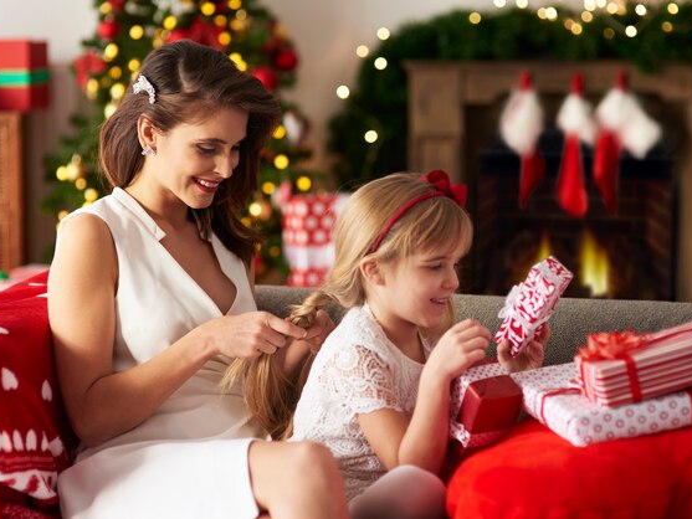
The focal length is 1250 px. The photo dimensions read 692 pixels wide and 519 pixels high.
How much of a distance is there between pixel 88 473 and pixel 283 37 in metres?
2.99

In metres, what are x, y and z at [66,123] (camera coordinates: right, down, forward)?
(-1.09, -0.53, 4.89)

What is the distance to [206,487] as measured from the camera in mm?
1781

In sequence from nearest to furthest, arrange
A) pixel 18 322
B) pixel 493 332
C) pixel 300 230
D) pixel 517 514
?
pixel 517 514
pixel 18 322
pixel 493 332
pixel 300 230

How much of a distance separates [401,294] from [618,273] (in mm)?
2915

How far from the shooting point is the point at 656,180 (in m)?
4.66

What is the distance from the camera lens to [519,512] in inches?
62.7

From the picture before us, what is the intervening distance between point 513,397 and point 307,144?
3207 mm

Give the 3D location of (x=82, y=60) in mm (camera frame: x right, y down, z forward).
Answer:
(-945, -716, 4508)

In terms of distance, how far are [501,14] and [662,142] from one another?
0.76 meters

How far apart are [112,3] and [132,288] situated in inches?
103

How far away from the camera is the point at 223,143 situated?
6.62 feet

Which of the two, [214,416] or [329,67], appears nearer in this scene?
[214,416]

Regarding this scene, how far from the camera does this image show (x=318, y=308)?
208 centimetres

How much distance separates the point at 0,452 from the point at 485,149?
3.29 metres

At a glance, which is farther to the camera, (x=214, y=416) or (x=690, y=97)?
(x=690, y=97)

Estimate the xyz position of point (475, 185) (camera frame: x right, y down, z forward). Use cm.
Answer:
(50, -29, 486)

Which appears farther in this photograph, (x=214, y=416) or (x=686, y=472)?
(x=214, y=416)

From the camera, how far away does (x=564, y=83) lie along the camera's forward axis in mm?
4625

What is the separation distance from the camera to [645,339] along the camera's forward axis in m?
1.74

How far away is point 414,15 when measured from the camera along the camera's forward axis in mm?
4804

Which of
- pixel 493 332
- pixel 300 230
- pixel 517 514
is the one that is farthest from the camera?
pixel 300 230

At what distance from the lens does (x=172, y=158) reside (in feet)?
6.63
